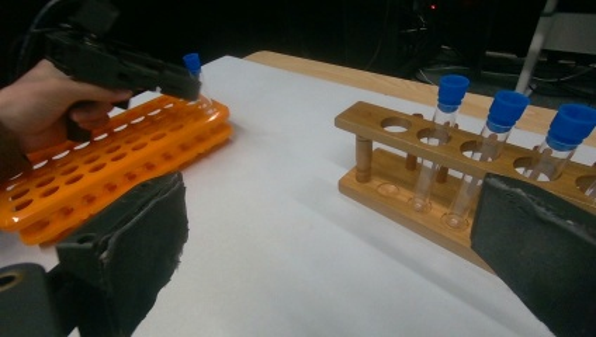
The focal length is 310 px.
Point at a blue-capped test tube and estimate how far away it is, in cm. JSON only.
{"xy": [509, 101], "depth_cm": 16.1}
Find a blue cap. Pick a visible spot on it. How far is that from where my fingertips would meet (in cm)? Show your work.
Where the fingertips would meet: pixel (321, 185), depth: about 11.2 cm
Blue cap: pixel (574, 121), depth: about 14.1 cm
Ahead = object depth - fingertip depth = 14.1 - 11.2 = 2.9 cm
Right of the fingertips: about 12.0 cm
Down from the fingertips: about -2.8 cm
Distance = sqrt(ahead^2 + right^2 + down^2) = sqrt(2.9^2 + 12.0^2 + (-2.8)^2) = 12.7 cm
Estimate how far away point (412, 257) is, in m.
0.236
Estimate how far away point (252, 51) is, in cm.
157.4
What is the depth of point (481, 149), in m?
0.184
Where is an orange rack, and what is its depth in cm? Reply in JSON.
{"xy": [160, 135], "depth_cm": 34.8}
